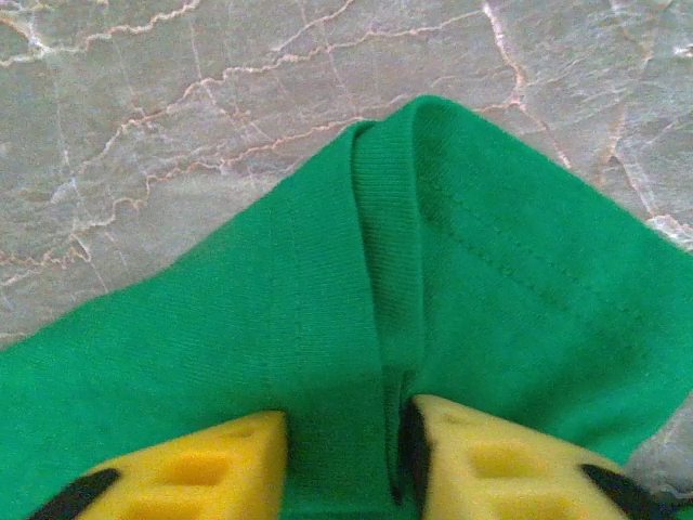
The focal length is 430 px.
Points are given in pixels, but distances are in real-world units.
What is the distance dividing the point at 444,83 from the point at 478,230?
0.03 m

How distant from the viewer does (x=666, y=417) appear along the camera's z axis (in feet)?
0.28

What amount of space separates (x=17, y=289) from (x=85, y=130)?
4.1 centimetres

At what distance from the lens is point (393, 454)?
8.9cm

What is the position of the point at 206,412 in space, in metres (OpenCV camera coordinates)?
(-0.029, 0.032, 0.090)

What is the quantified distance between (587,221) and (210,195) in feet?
0.26

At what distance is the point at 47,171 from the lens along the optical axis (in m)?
0.10

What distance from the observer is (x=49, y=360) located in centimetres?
9.2

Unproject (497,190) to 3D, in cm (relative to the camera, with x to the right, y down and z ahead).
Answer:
(3.2, -1.4, 8.6)

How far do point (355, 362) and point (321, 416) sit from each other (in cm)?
1.4

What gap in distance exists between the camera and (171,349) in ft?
0.29

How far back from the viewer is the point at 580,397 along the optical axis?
0.09 metres

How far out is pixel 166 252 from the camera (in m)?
0.10

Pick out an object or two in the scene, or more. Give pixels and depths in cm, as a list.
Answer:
- big green t-shirt (326, 314): 8.4 cm
- grey table (162, 131): 9.4 cm

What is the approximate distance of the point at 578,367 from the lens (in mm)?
86
